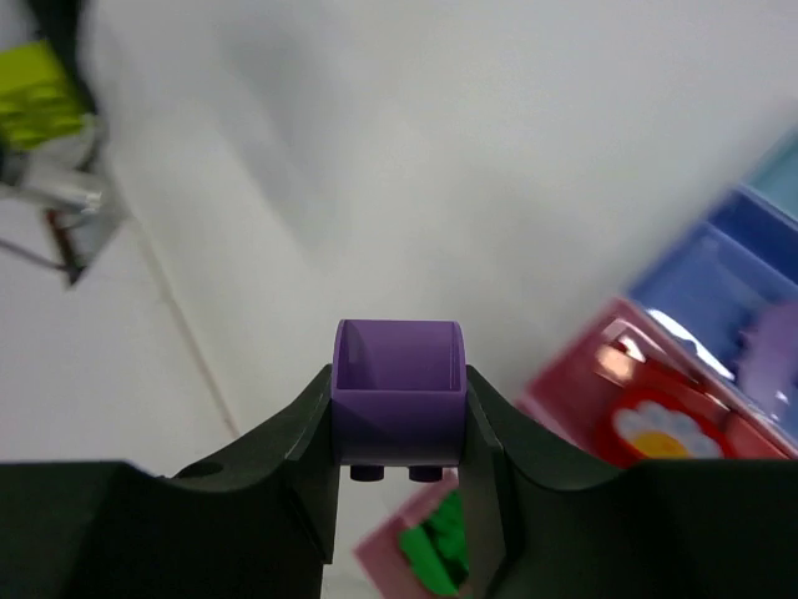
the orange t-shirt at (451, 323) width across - no orange t-shirt in view
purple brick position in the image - (399, 374)
